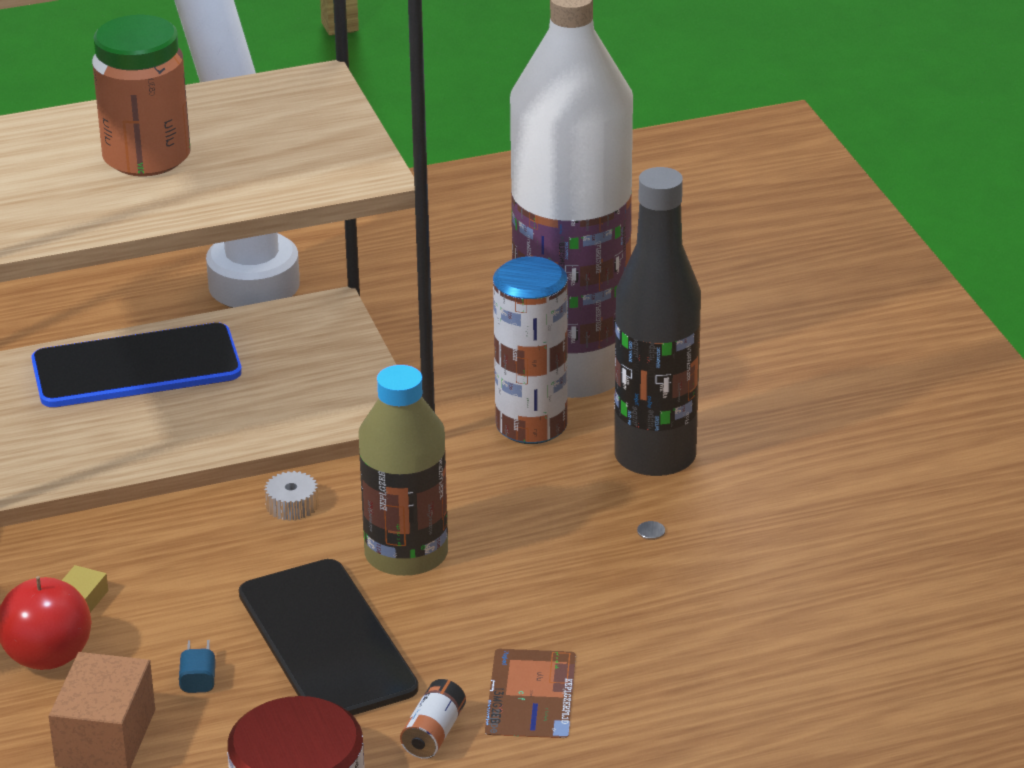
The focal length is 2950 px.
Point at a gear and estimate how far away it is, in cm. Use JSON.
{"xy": [291, 496], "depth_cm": 208.0}
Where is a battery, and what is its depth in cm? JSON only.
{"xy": [433, 718], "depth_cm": 187.0}
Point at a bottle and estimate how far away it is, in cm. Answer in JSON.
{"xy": [403, 477], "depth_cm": 198.3}
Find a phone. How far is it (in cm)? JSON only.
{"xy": [328, 637], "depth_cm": 196.4}
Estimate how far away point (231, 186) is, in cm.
204.7
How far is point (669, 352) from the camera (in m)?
2.063
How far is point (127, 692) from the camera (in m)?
1.865
